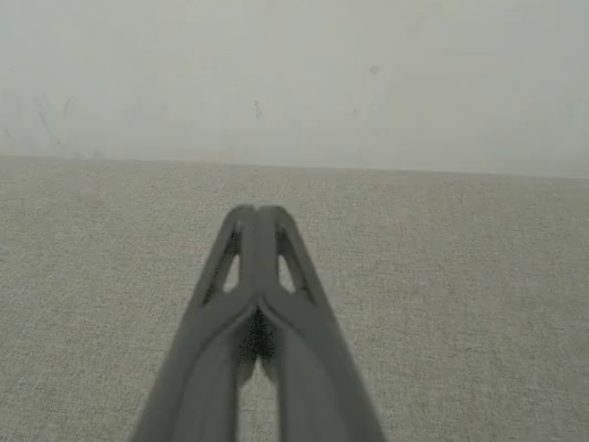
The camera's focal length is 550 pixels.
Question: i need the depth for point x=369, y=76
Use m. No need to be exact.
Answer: 0.56m.

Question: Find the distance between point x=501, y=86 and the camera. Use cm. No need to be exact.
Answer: 55cm.

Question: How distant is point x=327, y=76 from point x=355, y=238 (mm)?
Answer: 260mm.

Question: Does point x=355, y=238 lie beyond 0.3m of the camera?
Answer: Yes.

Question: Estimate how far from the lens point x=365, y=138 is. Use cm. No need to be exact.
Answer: 60cm.

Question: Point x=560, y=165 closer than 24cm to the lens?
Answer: No.

